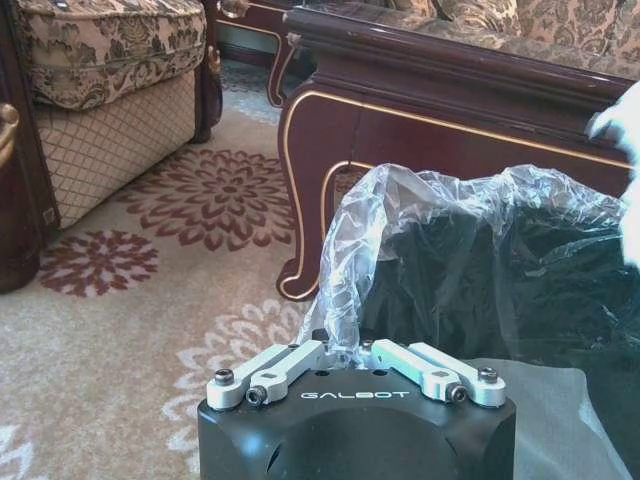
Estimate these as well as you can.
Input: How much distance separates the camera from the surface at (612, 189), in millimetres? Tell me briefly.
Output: 559 millimetres.
